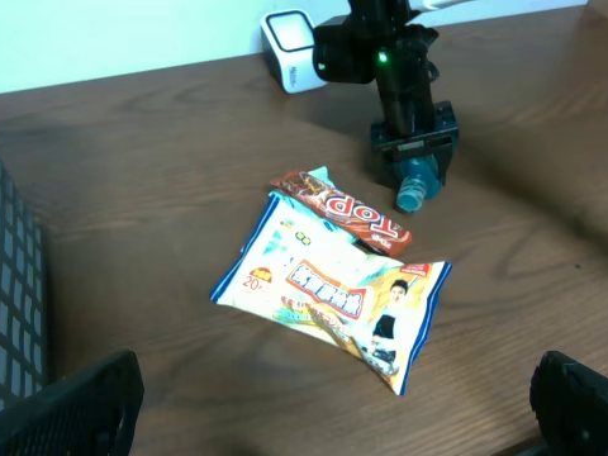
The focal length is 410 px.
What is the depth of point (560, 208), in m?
0.56
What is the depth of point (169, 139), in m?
0.60
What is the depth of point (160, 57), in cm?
70.5
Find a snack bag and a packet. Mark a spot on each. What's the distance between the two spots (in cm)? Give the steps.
Snack bag: pixel (346, 295), depth ≈ 42.1 cm
Packet: pixel (335, 204), depth ≈ 48.5 cm
Difference across the image ≈ 9.7 cm
Depth difference = 48.5 - 42.1 = 6.4 cm
Distance = √(difference across the image² + depth difference²) = √(9.7² + 6.4²) = 11.6 cm
